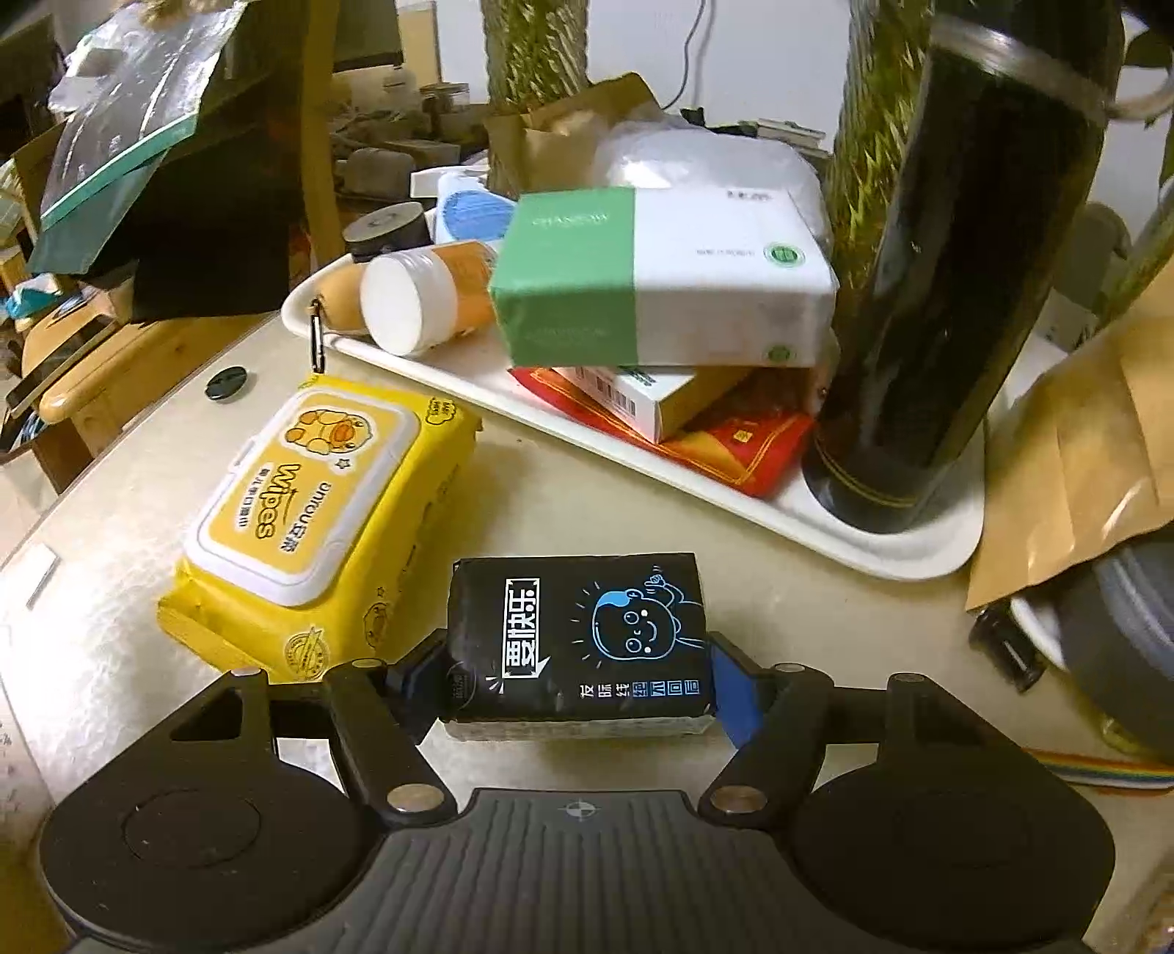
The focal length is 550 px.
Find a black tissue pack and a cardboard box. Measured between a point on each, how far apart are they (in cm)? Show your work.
Black tissue pack: at (560, 647), depth ≈ 12.5 cm
Cardboard box: at (654, 402), depth ≈ 21.7 cm
Gap across the image ≈ 8.2 cm
Depth gap = 21.7 − 12.5 = 9.2 cm
Distance = √(gap across the image² + depth gap²) = √(8.2² + 9.2²) = 12.3 cm
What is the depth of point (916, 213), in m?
0.131
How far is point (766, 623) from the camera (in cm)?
19.4
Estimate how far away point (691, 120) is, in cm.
50.8
